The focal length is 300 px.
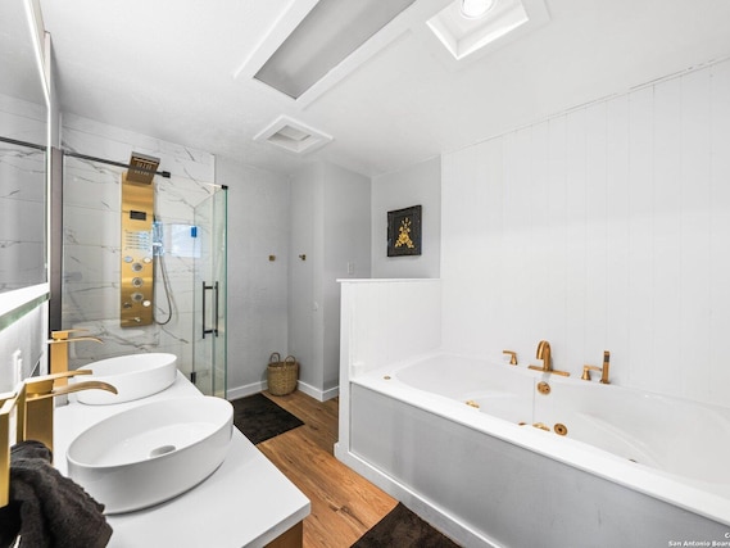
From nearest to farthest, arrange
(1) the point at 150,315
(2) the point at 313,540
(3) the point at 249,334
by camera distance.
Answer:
(2) the point at 313,540
(1) the point at 150,315
(3) the point at 249,334

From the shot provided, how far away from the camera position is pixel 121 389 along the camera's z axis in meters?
1.16

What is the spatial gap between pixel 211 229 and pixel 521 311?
2293 millimetres

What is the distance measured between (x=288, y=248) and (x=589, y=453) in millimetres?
3028

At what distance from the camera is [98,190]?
1.59 m

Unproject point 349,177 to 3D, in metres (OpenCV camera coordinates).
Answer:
(-0.16, -1.04, 3.17)

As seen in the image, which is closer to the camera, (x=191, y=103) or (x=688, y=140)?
(x=688, y=140)

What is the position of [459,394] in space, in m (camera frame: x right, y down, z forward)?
(0.76, 0.96, 2.35)

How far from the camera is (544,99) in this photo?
1870 millimetres

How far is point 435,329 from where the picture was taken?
2671mm

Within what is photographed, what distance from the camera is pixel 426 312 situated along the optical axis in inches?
102

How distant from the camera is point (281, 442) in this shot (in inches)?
88.0

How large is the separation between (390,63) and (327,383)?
2.68 m

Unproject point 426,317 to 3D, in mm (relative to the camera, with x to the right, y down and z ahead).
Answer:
(542, 379, 2580)

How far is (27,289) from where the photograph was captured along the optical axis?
699 mm

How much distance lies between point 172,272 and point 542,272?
2.51 metres

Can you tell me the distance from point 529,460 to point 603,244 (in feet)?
4.75

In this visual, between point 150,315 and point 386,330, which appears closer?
point 150,315

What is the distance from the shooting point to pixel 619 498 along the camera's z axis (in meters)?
1.06

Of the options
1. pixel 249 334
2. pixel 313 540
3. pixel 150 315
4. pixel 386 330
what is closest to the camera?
pixel 313 540

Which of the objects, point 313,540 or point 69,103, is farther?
point 69,103

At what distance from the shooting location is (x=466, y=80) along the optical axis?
1708 mm

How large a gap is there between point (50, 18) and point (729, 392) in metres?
3.72
